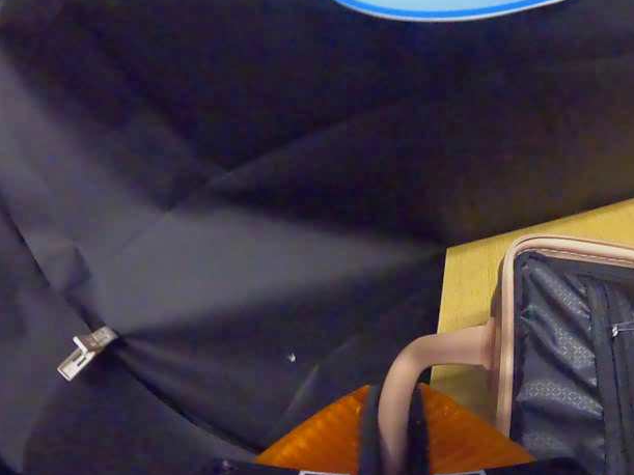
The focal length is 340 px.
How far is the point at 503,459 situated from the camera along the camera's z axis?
0.063 metres

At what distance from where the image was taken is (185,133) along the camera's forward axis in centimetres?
29.6

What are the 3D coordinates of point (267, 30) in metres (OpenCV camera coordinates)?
(-0.050, -0.174, 0.207)

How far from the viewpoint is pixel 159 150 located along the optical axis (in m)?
0.313

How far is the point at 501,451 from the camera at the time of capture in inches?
2.62

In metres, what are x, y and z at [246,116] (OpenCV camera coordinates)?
(-0.067, -0.117, 0.273)

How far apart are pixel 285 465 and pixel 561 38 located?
0.318 m

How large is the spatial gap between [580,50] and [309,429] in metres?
0.318

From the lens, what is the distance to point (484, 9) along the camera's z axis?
0.145 metres

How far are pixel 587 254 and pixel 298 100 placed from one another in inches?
9.81

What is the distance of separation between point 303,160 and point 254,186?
0.063m

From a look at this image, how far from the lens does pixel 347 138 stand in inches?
11.09

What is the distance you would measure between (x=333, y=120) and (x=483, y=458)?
273 mm

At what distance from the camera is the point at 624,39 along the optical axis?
133mm

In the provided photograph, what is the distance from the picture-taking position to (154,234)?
0.359 m

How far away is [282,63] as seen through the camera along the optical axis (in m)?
0.227

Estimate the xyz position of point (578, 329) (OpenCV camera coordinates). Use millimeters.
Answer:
(137, 59, 135)

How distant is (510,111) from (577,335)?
0.209 m
